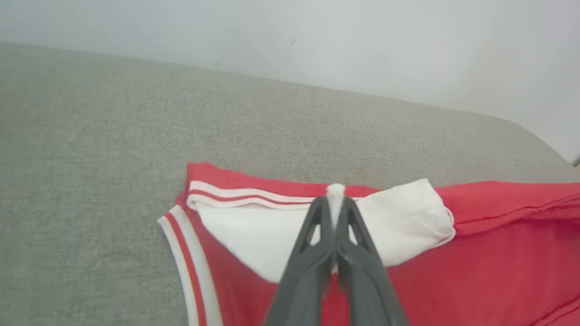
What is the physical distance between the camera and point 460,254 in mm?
223

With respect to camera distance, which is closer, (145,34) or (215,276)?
(215,276)

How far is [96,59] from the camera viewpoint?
318 mm

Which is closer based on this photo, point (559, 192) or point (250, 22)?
point (559, 192)

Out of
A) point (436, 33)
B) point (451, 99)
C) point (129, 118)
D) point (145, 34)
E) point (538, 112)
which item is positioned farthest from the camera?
point (538, 112)

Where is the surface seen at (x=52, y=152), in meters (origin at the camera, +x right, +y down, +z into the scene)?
(-0.147, -0.006, 0.200)

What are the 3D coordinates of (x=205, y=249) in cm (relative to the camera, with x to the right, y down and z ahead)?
(-4.5, 4.7, 16.9)

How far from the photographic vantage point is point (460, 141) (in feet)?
1.293

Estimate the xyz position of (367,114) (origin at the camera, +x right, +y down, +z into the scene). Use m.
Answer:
(0.096, -0.060, 0.377)

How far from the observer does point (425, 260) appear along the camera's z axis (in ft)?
0.681

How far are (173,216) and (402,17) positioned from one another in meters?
0.555

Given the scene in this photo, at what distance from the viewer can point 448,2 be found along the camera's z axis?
22.07 inches

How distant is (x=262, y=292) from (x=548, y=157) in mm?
536

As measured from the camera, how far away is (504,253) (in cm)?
23.7

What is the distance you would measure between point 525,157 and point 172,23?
1.865 ft

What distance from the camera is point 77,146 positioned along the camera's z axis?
0.685 ft

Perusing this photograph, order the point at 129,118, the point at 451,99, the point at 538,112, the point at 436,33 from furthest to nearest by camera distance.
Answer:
the point at 538,112 > the point at 451,99 > the point at 436,33 > the point at 129,118

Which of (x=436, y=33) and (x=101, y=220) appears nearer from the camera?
(x=101, y=220)

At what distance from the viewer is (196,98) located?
29.6 centimetres

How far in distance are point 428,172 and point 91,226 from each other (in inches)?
11.07

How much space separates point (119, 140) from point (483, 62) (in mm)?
753

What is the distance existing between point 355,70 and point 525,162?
0.340 meters

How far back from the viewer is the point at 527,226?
0.886 ft
